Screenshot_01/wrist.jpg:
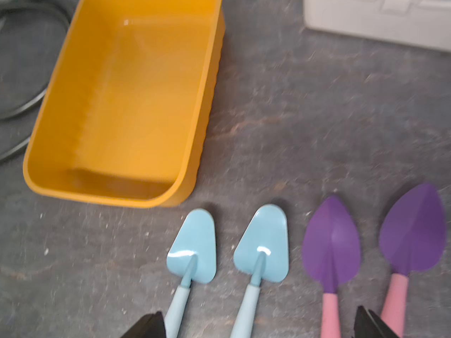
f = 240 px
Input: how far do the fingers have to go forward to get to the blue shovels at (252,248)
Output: around 7.7 inches
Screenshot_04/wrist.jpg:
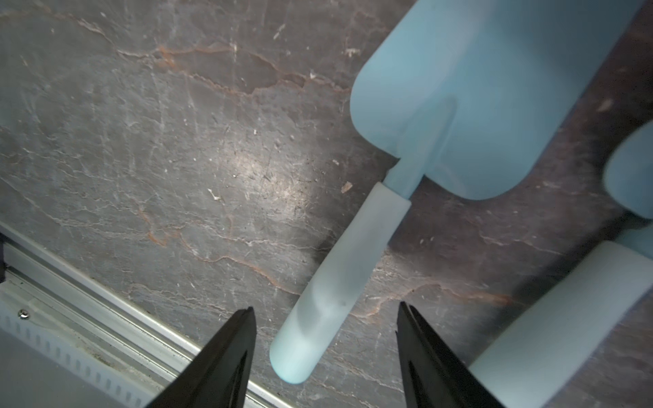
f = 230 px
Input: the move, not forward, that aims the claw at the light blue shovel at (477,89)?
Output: 2.4 inches to the right and 3.3 inches up
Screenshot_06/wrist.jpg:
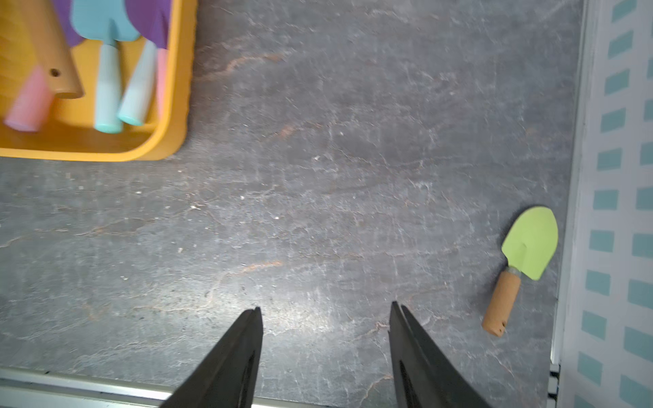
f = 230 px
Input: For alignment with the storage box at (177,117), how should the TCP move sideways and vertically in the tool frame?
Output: 6.5 inches to the left and 2.0 inches up
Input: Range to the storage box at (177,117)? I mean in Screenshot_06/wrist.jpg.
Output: around 10.1 inches
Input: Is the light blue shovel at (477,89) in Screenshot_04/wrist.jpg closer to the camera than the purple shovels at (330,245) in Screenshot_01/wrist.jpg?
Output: yes
